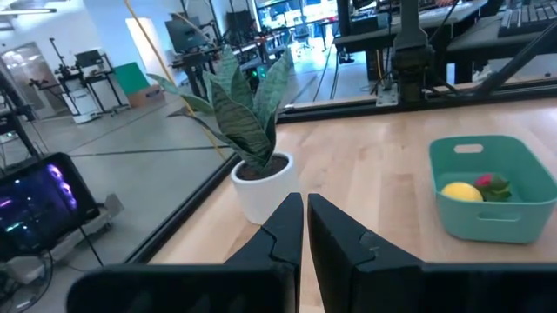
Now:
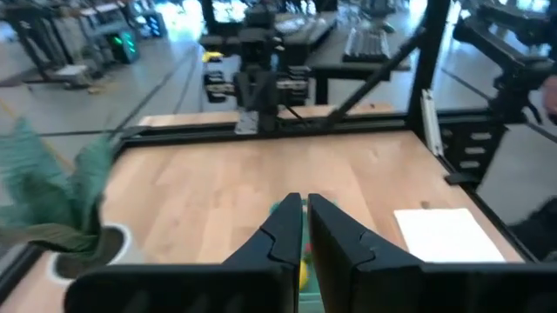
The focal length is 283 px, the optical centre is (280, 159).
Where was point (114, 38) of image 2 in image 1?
[252, 72]
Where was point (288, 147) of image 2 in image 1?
[435, 115]
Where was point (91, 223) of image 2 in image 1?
[268, 132]
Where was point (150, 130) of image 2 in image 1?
[294, 110]
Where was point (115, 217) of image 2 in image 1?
hidden
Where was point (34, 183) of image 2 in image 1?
[238, 81]
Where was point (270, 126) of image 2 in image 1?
[413, 97]
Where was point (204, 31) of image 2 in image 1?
[338, 34]
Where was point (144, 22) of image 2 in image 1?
[274, 58]
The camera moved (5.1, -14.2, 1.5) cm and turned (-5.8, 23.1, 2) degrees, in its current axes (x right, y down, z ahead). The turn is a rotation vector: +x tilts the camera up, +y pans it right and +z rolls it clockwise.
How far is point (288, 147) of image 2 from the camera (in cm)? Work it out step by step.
Match in image 1: (435, 115)
Lens distortion: small
Corrected for the turn = (435, 115) rotated by (5.8, -23.1, -2) degrees = (307, 89)
Parallax in y = 89 - 147 = -58 px
Pixels from centre = 89 - 159 = -70 px
Depth = (focal length * move down - pixels from centre * move ahead) / parallax = (283 * (-14.2) - (-70) * 1.5) / (-58) = (-4018.6 - (-105)) / (-58) = -3913.6 / (-58) = 67.5 cm
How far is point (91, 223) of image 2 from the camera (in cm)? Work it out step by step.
Match in image 1: (268, 132)
Lens distortion: small
Corrected for the turn = (268, 132) rotated by (5.8, -23.1, -2) degrees = (142, 100)
Parallax in y = 100 - 223 = -123 px
Pixels from centre = 100 - 159 = -59 px
Depth = (focal length * move down - pixels from centre * move ahead) / parallax = (283 * (-14.2) - (-59) * 1.5) / (-123) = (-4018.6 - (-88.5)) / (-123) = -3930.1 / (-123) = 32.0 cm
